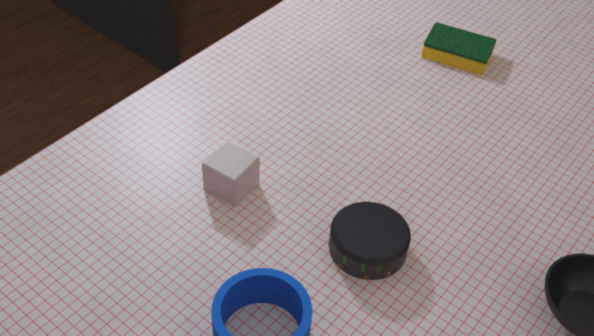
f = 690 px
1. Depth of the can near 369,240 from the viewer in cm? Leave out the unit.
71.5
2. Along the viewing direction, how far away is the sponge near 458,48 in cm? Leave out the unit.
97.1
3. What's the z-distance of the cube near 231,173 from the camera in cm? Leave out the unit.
75.6
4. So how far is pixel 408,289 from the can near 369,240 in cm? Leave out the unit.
6.5
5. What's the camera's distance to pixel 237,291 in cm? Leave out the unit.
66.7
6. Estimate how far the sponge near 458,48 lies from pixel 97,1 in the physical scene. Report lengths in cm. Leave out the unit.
145.2
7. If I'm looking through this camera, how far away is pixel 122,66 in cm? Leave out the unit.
209.4
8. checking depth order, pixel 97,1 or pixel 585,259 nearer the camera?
pixel 585,259
